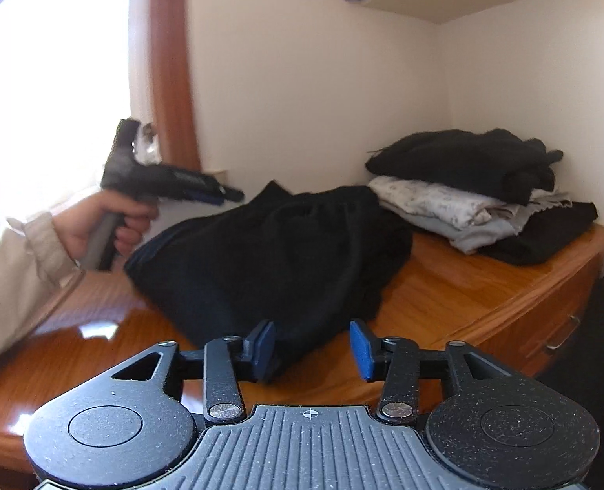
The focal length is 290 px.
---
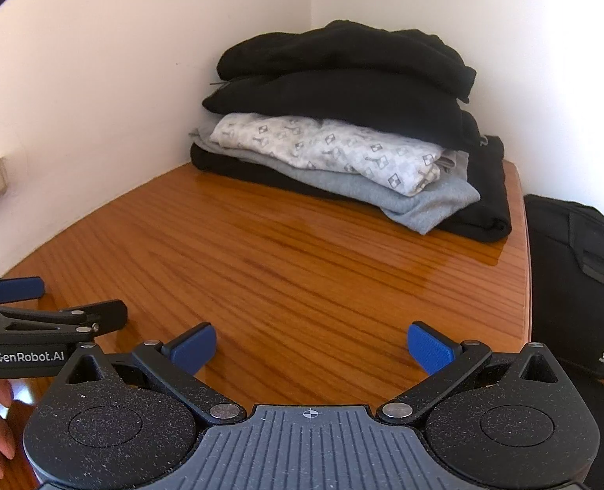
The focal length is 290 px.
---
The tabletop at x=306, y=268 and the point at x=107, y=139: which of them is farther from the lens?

the point at x=107, y=139

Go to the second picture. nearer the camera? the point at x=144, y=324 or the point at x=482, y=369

the point at x=482, y=369

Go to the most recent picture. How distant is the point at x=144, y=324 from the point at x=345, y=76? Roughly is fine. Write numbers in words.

two hundred seventy-five millimetres

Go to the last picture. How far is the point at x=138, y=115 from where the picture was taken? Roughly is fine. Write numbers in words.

two hundred ninety-three millimetres

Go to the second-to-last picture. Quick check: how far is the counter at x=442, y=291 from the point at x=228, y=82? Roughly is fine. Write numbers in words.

four hundred seventy-three millimetres

